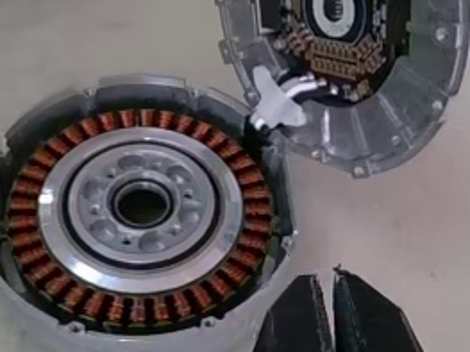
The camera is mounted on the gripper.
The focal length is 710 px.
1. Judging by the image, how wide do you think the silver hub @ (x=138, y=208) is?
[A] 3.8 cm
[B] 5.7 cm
B
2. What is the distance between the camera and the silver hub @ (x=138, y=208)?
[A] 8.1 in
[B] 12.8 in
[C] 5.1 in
A
